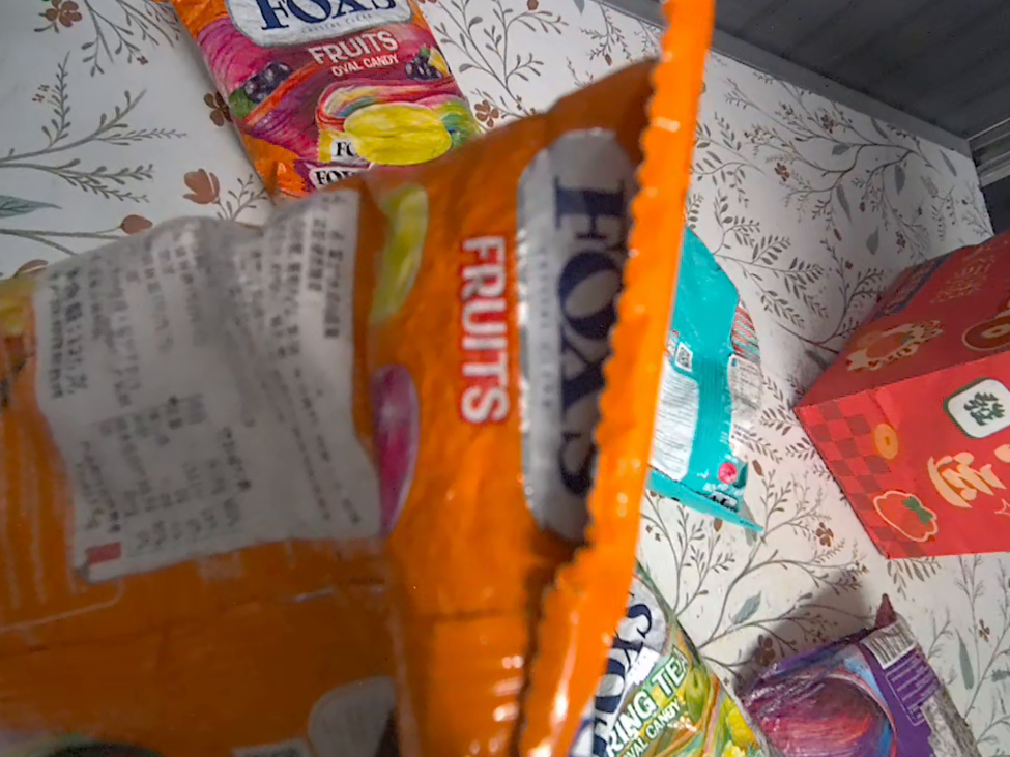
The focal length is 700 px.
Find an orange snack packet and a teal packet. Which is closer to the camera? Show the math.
Orange snack packet: pixel (232, 485), depth ≈ 9.8 cm
Teal packet: pixel (709, 390), depth ≈ 35.9 cm
Comparison: 9.8 < 35.9
Closer: orange snack packet
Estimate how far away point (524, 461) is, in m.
0.07
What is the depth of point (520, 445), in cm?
6.9
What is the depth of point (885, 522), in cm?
43.9
